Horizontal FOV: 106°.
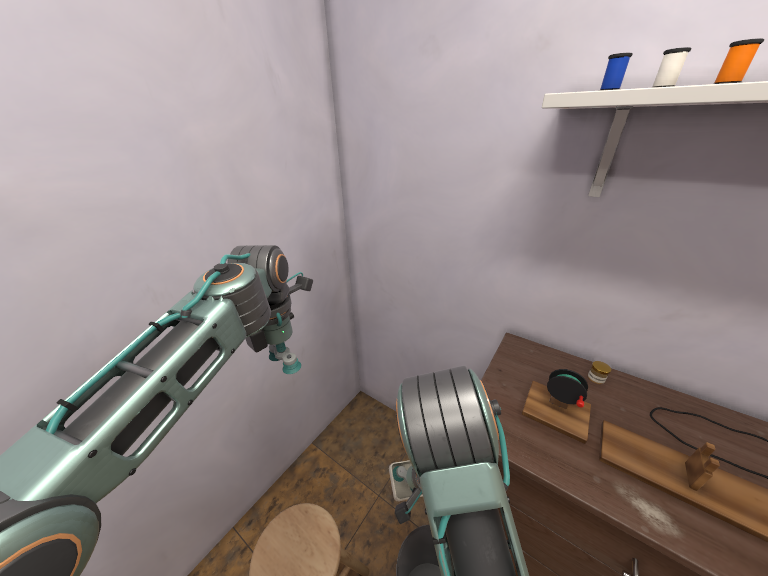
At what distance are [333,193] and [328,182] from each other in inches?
1.95

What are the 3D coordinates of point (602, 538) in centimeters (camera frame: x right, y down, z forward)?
(45.1, 51.8, 59.7)

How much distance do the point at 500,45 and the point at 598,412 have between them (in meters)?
0.94

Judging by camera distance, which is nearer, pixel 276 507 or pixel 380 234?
pixel 380 234

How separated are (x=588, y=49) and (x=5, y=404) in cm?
140.8

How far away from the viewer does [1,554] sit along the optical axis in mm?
173

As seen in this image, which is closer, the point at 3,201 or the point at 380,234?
the point at 3,201

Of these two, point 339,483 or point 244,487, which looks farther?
point 339,483

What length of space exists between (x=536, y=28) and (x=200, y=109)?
80.8 cm

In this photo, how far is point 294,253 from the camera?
1074 millimetres

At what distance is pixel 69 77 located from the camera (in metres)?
0.53

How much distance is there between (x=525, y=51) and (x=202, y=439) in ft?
4.76

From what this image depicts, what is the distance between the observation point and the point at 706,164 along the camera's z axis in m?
0.59

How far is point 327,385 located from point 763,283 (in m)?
1.49

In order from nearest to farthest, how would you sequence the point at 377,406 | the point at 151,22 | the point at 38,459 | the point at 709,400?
1. the point at 38,459
2. the point at 151,22
3. the point at 709,400
4. the point at 377,406

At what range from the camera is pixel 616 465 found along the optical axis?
615 millimetres

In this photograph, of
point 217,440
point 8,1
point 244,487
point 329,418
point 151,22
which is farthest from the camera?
point 329,418

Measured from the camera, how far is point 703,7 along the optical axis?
1.684ft

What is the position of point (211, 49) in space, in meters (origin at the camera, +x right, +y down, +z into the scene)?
(-0.415, -0.574, 0.696)

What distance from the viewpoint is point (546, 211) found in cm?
79.1

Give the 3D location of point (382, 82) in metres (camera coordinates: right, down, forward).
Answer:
(-0.005, -0.639, 0.899)

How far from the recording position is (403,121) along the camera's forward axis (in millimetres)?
913

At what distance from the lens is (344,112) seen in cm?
102.2
